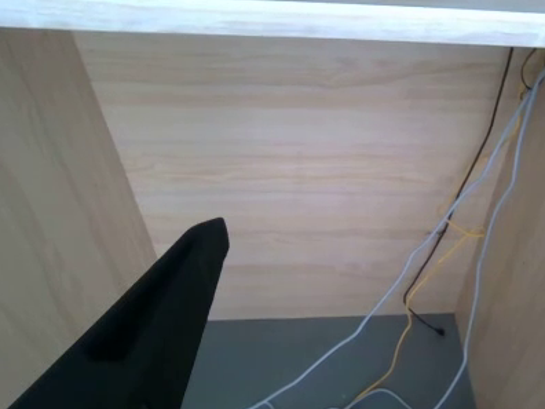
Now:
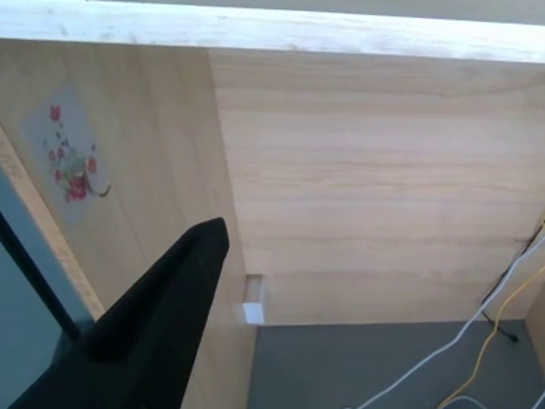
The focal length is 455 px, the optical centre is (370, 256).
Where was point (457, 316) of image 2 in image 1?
[381, 309]
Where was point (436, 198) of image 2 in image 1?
[337, 190]
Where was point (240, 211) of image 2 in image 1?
[142, 206]
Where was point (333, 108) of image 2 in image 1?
[213, 100]
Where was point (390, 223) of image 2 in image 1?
[295, 215]
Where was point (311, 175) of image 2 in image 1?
[205, 167]
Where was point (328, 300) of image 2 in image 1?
[250, 293]
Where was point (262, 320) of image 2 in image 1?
hidden
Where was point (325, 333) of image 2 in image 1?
[250, 326]
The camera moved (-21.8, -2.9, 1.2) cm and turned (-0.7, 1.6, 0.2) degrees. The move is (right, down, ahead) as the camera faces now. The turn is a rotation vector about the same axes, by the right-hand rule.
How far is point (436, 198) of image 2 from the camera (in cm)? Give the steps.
Same point in image 1: (337, 190)
Lens distortion: small
With the camera's turn undone = (337, 190) rotated by (0.7, -1.6, -0.2) degrees = (324, 184)
Disparity in x = 324 - 436 = -112 px
Pixels from centre = 324 - 370 = -46 px
Depth = (focal length · move right - pixels from centre · move ahead) / disparity = (455 · (-21.8) - (-46) · 1.2) / (-112) = (-9919 - (-55.2)) / (-112) = -9863.8 / (-112) = 88.1 cm
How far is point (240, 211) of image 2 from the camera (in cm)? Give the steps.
Same point in image 1: (142, 206)
Lens distortion: small
With the camera's turn undone = (142, 206) rotated by (0.7, -1.6, -0.2) degrees = (125, 200)
Disparity in x = 125 - 240 = -115 px
Pixels from centre = 125 - 370 = -245 px
Depth = (focal length · move right - pixels from centre · move ahead) / disparity = (455 · (-21.8) - (-245) · 1.2) / (-115) = (-9919 - (-294)) / (-115) = -9625 / (-115) = 83.7 cm
